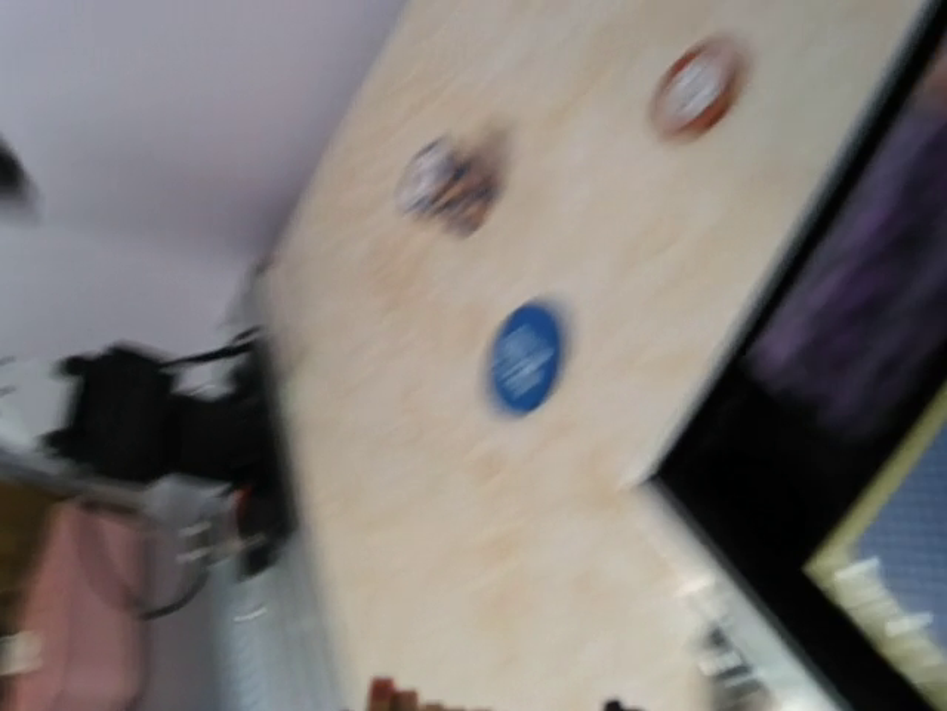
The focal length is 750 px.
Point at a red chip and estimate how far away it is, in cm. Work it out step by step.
Pixel: (699, 89)
Endpoints: (658, 130), (741, 47)
Size in the image = √((741 - 658)² + (130 - 47)²) = 117 px
Real size ≈ 4.4 cm
Depth = focal length × real size / size in the image = 750 × 4.4 / 117 = 28.2 cm
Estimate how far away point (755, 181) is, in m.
0.238
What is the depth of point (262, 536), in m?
0.481
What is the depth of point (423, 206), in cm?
36.1
